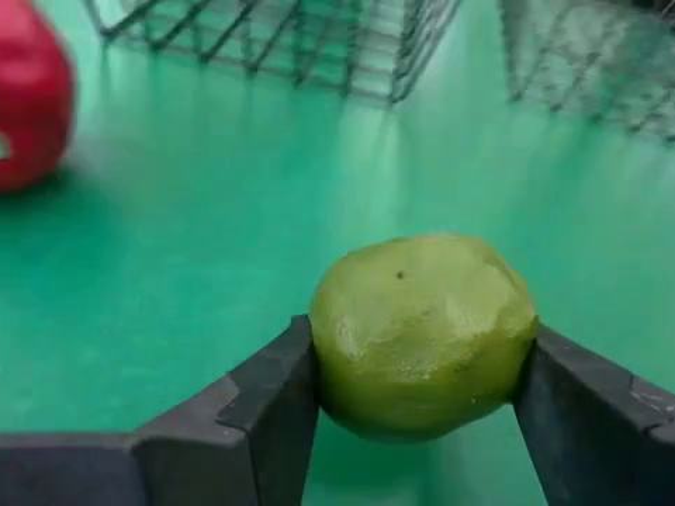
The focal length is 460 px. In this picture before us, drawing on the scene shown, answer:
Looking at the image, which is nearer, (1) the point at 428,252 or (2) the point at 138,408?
(1) the point at 428,252

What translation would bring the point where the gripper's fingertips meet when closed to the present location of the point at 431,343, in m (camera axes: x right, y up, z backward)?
(-0.002, 0.004, 0.028)

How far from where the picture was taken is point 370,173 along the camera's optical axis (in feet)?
0.666

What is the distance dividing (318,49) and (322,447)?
0.751 ft

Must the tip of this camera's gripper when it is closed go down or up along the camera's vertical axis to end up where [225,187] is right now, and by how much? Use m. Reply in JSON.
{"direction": "up", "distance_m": 0.046}

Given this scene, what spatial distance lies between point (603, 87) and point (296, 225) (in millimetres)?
262

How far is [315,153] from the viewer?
0.207 metres

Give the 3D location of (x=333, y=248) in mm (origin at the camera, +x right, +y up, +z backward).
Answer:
(-1, 2, -170)

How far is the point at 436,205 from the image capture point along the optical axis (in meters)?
0.195

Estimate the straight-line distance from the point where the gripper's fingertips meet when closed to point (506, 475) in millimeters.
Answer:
52

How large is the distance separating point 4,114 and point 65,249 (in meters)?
0.043

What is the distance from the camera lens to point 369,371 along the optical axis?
0.267 feet

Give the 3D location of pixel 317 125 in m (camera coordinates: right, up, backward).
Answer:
(-0.009, 0.061, -0.222)

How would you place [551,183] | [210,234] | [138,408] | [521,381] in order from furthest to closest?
[551,183] > [210,234] > [138,408] > [521,381]

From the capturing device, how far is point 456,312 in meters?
0.082

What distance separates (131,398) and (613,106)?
32.0 centimetres

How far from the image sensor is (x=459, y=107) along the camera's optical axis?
0.254 meters

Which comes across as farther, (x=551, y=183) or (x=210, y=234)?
(x=551, y=183)

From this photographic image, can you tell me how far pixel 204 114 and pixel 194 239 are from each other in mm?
78

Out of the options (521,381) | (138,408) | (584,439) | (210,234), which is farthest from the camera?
(210,234)

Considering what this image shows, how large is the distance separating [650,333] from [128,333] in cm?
18.2

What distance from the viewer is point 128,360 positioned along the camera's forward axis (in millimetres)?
132

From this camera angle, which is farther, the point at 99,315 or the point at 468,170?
the point at 468,170

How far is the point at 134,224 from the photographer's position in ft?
0.542

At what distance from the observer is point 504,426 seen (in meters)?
0.132

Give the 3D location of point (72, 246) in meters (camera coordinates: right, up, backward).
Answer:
(-0.086, 0.002, -0.155)

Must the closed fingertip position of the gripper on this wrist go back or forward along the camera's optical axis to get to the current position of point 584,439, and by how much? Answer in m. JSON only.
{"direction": "back", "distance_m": 0.039}
